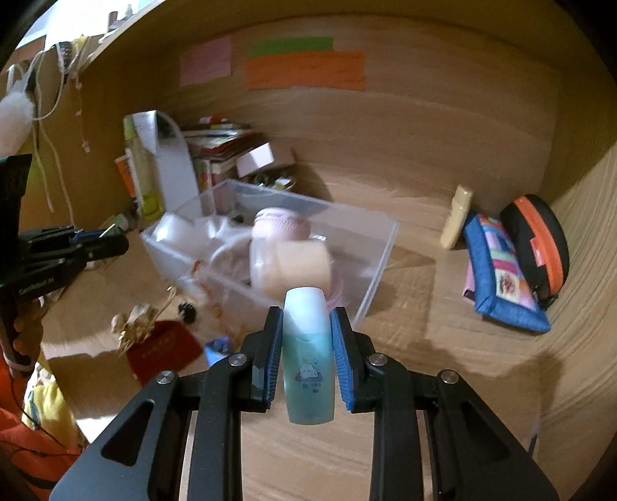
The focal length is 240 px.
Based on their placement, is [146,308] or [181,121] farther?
[181,121]

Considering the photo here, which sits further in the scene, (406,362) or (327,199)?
(327,199)

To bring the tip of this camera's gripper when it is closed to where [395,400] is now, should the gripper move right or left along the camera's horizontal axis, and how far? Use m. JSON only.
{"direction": "right", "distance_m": 0.024}

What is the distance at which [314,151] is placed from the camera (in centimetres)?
37.3

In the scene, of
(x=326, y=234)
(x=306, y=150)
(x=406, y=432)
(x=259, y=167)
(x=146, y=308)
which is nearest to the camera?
(x=406, y=432)

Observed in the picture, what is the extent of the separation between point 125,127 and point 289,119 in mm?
297

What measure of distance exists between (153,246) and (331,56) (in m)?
0.356

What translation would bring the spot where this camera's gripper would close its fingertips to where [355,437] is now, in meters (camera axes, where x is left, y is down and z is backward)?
(-0.040, 0.109, -0.018)

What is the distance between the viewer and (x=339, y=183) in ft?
1.281

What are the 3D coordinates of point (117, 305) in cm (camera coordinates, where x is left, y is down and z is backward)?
(25.3, 6.7, -24.3)

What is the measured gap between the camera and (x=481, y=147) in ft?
0.819

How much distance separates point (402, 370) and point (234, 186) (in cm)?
33.3

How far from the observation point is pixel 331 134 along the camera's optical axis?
0.344 meters

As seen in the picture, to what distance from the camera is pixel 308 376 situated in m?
0.095

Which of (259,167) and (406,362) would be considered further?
(259,167)

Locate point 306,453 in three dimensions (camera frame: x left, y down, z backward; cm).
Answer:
(-0.1, 15.4, -13.8)

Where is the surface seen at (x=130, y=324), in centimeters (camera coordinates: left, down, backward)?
(18.8, 7.3, -19.7)

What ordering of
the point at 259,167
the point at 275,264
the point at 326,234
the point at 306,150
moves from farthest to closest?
the point at 306,150
the point at 259,167
the point at 326,234
the point at 275,264

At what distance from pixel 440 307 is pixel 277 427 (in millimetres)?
220

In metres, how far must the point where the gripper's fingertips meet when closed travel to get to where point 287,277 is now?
0.067

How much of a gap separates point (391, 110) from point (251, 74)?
0.244 metres

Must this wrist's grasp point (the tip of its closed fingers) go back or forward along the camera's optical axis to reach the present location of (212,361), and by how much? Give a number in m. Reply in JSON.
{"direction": "forward", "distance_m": 0.064}

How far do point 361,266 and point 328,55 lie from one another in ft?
1.038

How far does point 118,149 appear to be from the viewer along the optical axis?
1.135 ft

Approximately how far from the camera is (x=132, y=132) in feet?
0.967

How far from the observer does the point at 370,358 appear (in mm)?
76

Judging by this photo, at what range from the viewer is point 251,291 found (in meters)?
0.176
